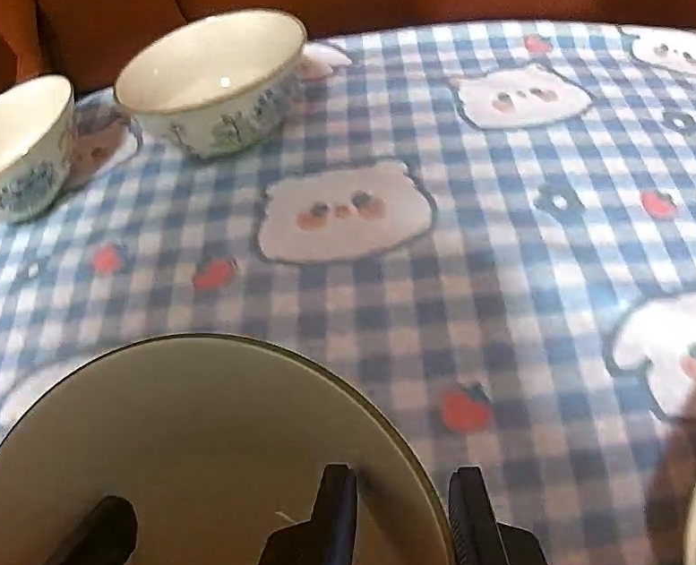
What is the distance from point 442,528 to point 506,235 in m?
0.219

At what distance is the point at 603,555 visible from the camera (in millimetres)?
186

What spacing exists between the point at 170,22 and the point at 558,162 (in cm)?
32.8

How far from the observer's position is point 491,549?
0.266 feet

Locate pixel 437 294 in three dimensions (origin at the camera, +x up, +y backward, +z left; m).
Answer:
(-0.006, -0.274, -0.045)

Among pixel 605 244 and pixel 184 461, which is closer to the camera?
pixel 184 461

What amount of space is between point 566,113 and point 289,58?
0.631ft

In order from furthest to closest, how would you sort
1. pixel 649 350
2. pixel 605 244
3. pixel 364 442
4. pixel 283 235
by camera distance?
1. pixel 283 235
2. pixel 605 244
3. pixel 649 350
4. pixel 364 442

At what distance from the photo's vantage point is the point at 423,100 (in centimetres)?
37.6

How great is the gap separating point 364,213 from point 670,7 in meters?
0.370

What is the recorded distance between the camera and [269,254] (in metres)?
0.304

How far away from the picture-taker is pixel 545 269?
0.272 meters

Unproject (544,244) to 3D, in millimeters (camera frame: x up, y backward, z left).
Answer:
(21, -281, -104)

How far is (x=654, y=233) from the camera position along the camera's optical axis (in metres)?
0.281

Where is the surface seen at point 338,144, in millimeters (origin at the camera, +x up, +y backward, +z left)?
(91, -356, 7)

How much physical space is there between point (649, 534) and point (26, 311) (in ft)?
1.194

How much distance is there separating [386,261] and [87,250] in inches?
7.65

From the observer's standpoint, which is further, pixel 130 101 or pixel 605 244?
pixel 130 101

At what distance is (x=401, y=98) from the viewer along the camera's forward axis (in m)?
0.379

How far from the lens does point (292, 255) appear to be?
302mm

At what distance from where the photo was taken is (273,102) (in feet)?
1.025

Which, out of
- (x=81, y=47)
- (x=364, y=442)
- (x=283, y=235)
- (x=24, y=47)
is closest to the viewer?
(x=364, y=442)

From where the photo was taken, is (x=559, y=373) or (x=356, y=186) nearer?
(x=559, y=373)
